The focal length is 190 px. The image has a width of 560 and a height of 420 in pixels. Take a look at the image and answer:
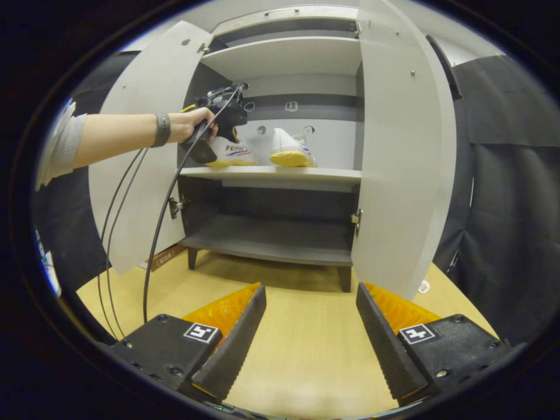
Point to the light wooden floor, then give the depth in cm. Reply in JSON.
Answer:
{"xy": [308, 350], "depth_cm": 27.7}

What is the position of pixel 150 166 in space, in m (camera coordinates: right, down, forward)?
(-0.311, -0.124, 0.369)

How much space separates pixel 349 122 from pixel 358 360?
0.739 m

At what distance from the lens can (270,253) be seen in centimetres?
45.7

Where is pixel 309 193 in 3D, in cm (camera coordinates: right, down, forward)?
(10.4, -6.9, 67.7)

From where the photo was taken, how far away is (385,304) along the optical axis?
94 millimetres

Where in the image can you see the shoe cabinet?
[390,175]

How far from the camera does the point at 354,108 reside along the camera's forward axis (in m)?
0.532

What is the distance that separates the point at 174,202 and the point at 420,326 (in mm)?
550

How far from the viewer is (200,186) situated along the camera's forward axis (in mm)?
589

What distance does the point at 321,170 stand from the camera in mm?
349

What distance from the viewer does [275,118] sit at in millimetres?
614

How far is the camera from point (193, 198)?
0.560 m

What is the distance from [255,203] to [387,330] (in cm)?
69.8

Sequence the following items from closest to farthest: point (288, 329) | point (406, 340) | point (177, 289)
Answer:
point (406, 340) → point (288, 329) → point (177, 289)

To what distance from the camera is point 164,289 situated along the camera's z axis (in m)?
0.473

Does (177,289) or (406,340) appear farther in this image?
(177,289)

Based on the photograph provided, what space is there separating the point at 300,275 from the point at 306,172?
36.3 cm
